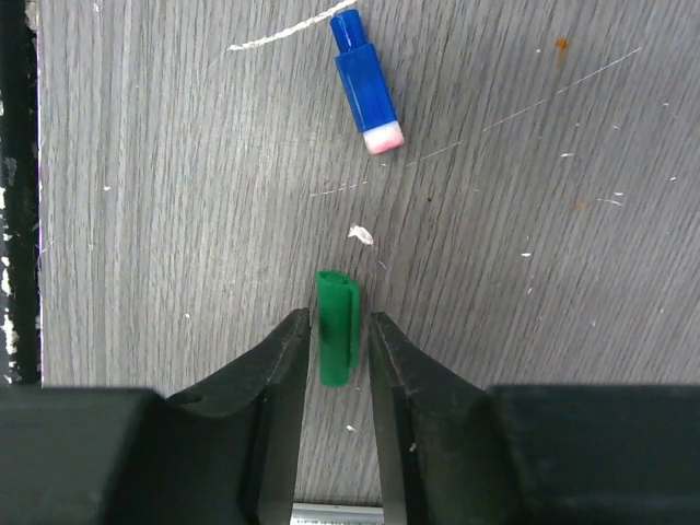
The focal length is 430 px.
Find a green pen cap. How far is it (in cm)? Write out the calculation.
Pixel: (337, 341)
Opposite edges: (338, 271), (338, 386)
Size in pixels = 386 - 271 = 115 px
Actual size ≈ 4.4 cm
Distance from the camera = focal length · actual size / size in pixels = 430 · 4.4 / 115 = 16.5 cm
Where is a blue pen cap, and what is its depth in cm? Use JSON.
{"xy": [365, 82], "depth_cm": 12.2}
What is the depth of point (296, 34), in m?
0.131
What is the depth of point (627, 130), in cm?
13.4
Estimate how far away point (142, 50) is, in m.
0.135
